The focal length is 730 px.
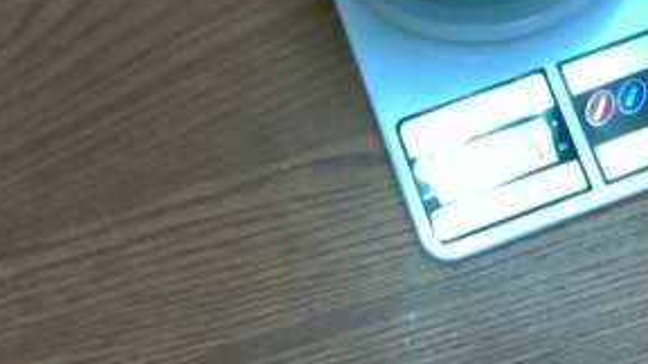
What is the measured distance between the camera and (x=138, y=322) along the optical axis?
335 millimetres

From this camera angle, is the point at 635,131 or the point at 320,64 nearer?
the point at 635,131

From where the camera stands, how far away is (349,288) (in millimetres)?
316

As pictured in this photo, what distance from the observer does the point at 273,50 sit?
353mm

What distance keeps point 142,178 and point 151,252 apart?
0.035 meters

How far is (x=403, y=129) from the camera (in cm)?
30.6

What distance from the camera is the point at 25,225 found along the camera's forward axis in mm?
359

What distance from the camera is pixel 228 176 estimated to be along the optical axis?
342 millimetres

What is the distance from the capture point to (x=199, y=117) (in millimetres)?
353

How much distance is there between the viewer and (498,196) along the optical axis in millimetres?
294

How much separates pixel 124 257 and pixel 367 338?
11.5 cm

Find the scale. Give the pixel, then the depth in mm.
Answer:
(637, 115), 287 mm

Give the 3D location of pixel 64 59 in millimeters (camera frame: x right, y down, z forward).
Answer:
(-122, -59, 378)

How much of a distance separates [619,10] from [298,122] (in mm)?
152

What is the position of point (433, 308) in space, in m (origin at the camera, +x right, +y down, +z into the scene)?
(0.046, 0.053, 0.306)

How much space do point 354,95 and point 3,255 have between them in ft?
0.564

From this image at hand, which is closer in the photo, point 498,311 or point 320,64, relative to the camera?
point 498,311
